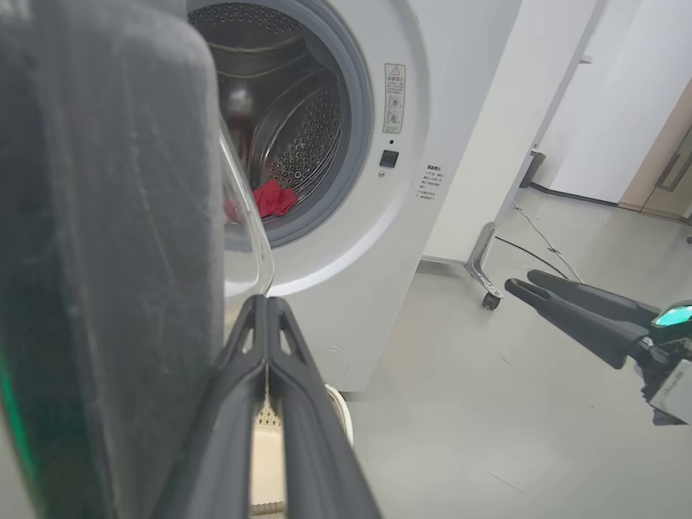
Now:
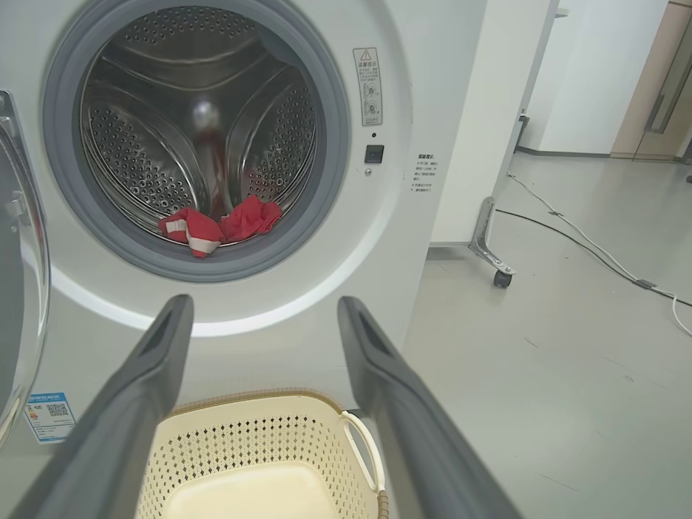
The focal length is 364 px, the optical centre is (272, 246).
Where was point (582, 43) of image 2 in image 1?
[608, 91]
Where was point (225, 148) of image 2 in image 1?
[252, 136]
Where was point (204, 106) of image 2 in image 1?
[240, 92]
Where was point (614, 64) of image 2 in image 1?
[637, 117]
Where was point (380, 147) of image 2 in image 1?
[395, 153]
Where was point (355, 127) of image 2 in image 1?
[376, 132]
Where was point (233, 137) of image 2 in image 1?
[262, 127]
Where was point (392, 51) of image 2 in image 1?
[419, 70]
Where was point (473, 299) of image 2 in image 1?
[460, 316]
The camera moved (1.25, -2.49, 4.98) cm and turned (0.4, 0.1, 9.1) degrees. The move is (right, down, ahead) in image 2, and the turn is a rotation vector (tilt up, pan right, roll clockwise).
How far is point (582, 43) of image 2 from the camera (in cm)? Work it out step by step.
Match in image 1: (608, 91)
Lens distortion: too large to triangulate
Depth by eye ≈ 247.0 cm
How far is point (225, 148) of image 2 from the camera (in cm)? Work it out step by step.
Match in image 1: (252, 136)
Lens distortion: small
Without the rotation = (252, 136) rotated by (-0.4, -0.1, -9.1) degrees = (234, 143)
Shift in x = 234 − 225 = 9 px, too small to triangulate
Depth by eye ≈ 68.8 cm
